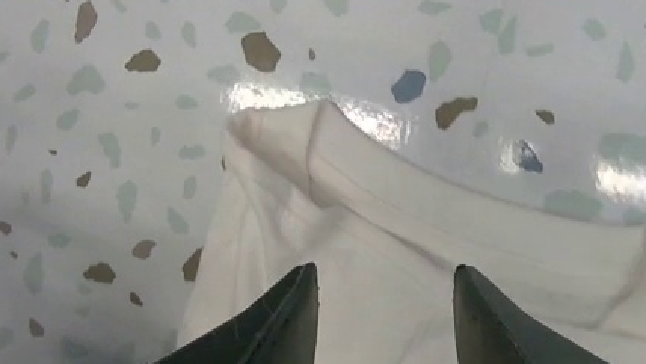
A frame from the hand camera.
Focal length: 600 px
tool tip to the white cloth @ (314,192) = 121 mm
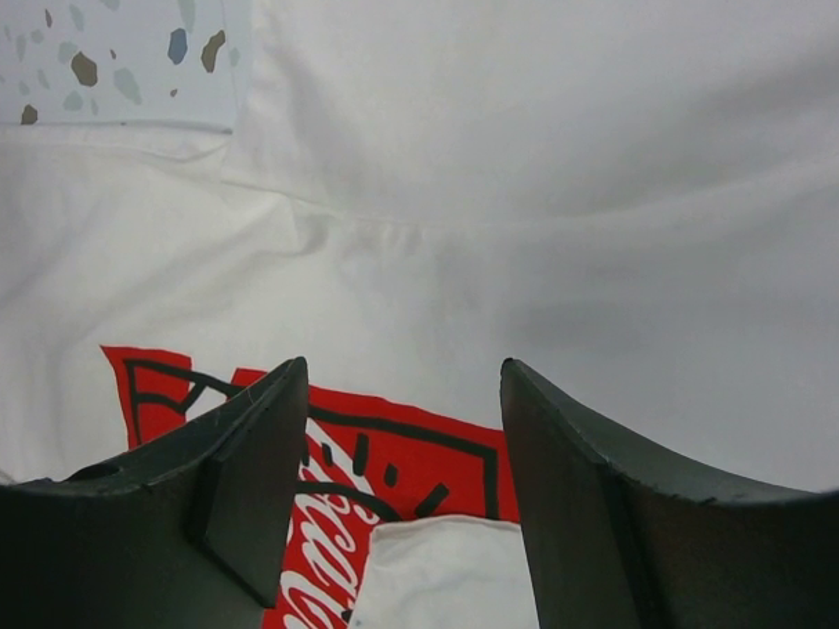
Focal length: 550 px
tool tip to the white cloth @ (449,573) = 146 mm
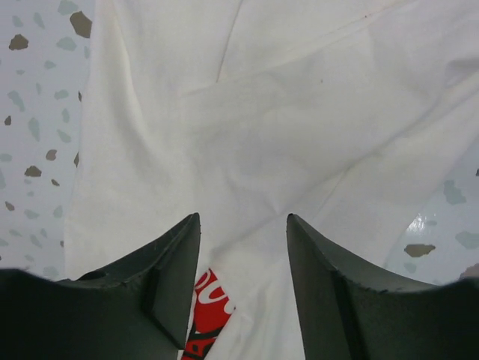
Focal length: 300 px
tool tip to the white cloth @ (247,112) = 89 mm
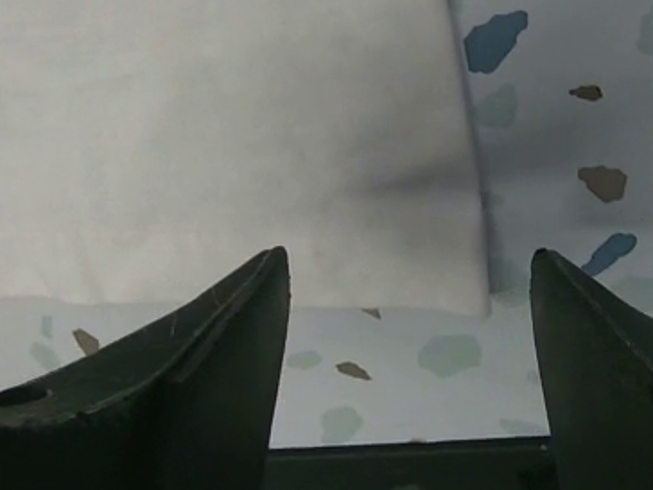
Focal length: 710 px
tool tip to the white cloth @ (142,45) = 77 mm
